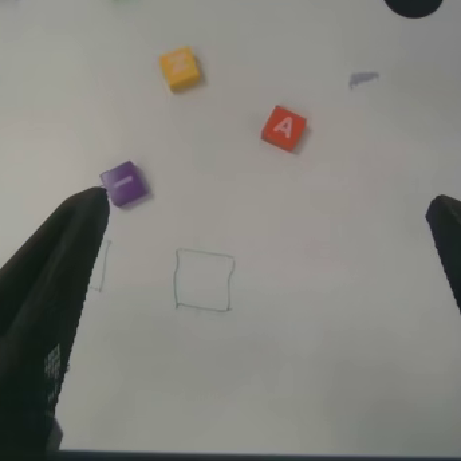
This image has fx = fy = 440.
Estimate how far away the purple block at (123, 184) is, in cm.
37.1
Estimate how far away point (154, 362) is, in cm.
36.5
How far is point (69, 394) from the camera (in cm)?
36.2
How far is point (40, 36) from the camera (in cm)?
41.1
